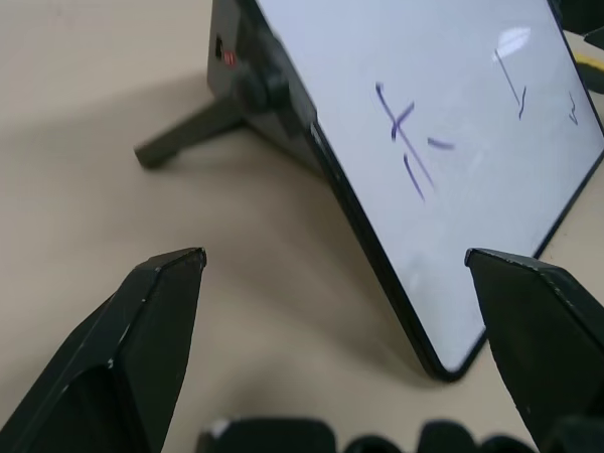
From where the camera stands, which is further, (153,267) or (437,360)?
(437,360)

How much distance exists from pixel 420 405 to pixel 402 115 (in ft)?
0.373

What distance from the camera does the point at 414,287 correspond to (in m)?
0.149

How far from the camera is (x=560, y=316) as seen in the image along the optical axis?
0.068 meters

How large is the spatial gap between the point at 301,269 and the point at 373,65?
0.295 ft

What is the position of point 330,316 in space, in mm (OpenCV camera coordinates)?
(12, 37, 160)

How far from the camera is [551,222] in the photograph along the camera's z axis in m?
0.228

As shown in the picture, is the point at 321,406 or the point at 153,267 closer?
the point at 153,267

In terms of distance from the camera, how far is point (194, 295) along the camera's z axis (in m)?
0.094

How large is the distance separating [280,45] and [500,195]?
13.9 cm

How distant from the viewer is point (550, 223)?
227 millimetres

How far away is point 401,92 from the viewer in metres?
0.168

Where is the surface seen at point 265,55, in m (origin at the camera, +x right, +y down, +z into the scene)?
(-0.012, -0.054, 0.124)

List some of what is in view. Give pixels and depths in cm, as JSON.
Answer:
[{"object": "stand leg", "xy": [178, 141], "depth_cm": 17.0}]

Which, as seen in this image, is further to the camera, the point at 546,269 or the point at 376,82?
the point at 376,82

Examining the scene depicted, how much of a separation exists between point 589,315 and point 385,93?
0.119 metres

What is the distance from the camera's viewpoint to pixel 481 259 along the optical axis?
3.79 inches

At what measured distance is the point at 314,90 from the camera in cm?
13.8
